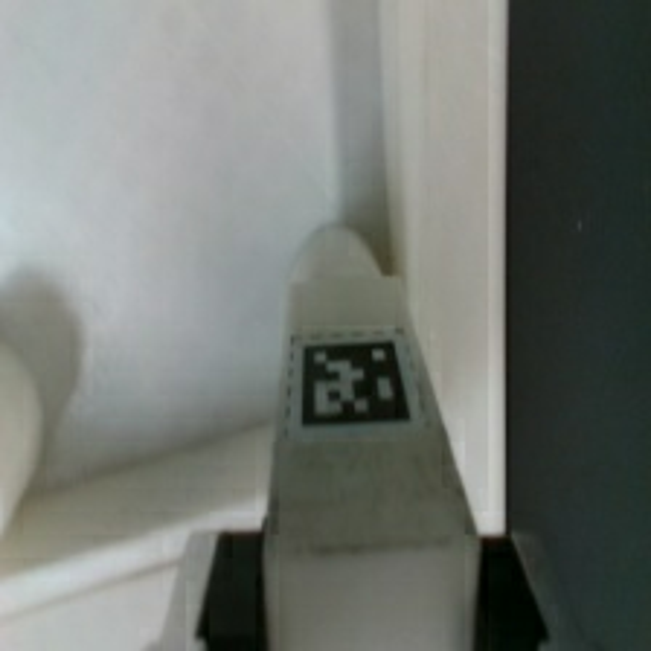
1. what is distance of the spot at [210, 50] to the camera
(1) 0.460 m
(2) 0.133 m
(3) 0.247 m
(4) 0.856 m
2
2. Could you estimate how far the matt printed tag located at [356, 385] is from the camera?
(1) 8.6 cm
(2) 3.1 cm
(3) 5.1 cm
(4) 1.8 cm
1
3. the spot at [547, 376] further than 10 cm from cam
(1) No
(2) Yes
2
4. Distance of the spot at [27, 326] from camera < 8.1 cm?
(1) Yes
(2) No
2
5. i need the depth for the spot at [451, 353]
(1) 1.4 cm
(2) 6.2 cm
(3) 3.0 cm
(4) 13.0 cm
4
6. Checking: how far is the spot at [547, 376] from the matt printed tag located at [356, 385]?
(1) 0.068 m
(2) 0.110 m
2
